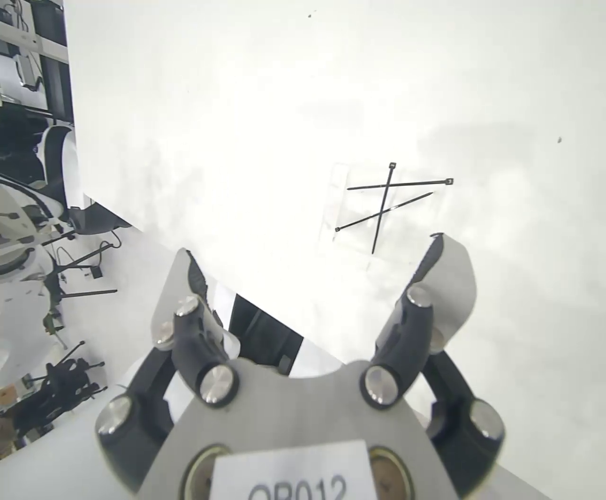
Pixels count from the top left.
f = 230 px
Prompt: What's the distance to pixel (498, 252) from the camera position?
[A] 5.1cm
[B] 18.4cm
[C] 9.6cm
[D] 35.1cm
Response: [B]

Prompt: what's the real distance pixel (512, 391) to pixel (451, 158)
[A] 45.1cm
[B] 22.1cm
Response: [B]

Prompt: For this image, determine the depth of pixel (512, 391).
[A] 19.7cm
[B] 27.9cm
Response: [A]

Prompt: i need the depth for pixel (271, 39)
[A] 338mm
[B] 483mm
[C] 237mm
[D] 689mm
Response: [C]

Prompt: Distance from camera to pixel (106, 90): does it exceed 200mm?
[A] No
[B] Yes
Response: [B]

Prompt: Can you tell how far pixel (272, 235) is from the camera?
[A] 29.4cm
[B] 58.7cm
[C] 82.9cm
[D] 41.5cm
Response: [A]

